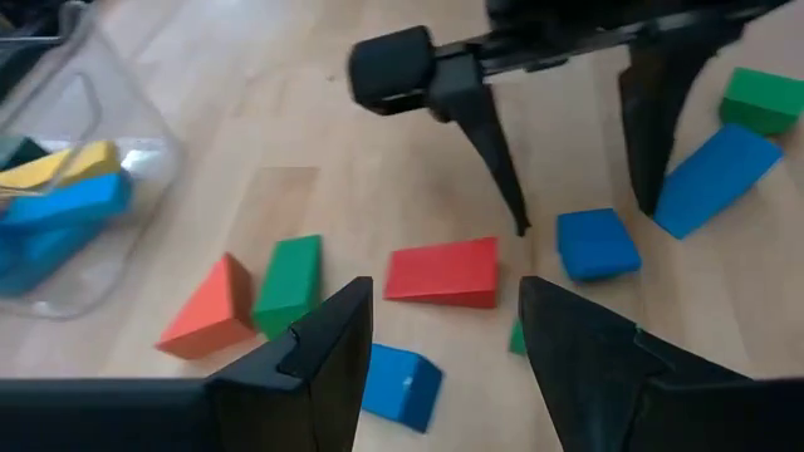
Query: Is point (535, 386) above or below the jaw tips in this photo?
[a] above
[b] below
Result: b
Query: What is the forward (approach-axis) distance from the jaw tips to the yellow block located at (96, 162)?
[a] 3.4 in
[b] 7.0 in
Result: b
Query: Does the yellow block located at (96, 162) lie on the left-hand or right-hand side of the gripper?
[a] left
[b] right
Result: a
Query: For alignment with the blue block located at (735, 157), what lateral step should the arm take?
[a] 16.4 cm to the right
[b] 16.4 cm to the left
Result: a
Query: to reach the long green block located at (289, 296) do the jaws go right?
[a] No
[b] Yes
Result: a
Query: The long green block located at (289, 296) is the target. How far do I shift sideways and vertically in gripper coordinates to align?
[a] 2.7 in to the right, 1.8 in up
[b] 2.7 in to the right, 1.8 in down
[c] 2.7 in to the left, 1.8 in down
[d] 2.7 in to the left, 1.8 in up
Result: c
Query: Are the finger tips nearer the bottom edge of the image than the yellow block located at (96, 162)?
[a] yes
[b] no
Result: a
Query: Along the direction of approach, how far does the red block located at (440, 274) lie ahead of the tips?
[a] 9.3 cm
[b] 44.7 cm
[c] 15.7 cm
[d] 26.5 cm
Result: a
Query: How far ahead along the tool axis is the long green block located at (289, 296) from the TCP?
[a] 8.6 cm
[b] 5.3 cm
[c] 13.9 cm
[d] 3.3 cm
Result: a
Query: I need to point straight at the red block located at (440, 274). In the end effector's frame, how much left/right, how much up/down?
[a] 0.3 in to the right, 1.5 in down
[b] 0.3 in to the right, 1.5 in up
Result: a
